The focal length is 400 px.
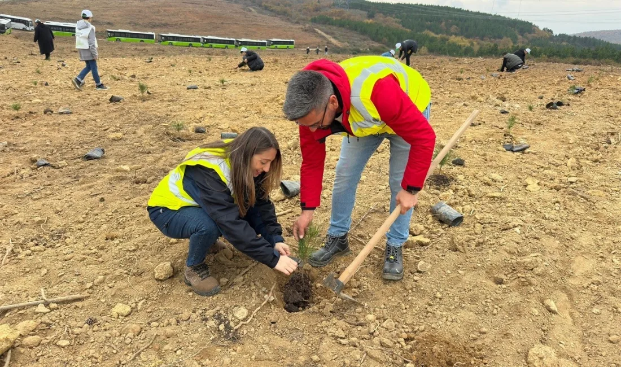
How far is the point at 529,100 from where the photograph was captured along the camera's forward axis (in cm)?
743

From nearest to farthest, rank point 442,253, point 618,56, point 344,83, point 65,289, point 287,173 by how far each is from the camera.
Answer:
point 344,83 → point 65,289 → point 442,253 → point 287,173 → point 618,56

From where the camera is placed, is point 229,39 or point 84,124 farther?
point 229,39

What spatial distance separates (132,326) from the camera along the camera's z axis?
2.30 metres

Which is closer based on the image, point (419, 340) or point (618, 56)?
point (419, 340)

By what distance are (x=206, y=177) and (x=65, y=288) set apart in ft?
4.01

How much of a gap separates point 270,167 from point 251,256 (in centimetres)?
55

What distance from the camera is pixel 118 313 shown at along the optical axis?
94.0 inches

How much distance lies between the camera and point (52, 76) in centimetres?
862

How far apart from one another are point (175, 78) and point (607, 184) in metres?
8.27

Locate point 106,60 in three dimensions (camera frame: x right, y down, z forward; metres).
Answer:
(-6.25, -3.79, 12.15)

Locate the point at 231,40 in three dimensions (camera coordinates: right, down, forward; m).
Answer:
(-4.38, -7.91, 21.86)

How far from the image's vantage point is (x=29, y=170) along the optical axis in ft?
13.6

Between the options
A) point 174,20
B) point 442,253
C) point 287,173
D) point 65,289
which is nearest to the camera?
point 65,289

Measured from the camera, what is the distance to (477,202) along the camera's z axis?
12.3ft

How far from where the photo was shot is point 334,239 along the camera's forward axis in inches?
118

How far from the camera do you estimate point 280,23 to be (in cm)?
4125

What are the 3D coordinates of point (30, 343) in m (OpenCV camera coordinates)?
(-1.51, 0.86, 2.13)

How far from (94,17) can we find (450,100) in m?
30.8

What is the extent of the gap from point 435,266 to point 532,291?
0.63 m

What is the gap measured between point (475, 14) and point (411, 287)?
65718 mm

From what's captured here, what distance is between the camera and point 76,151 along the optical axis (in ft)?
15.5

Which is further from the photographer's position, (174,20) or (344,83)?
(174,20)
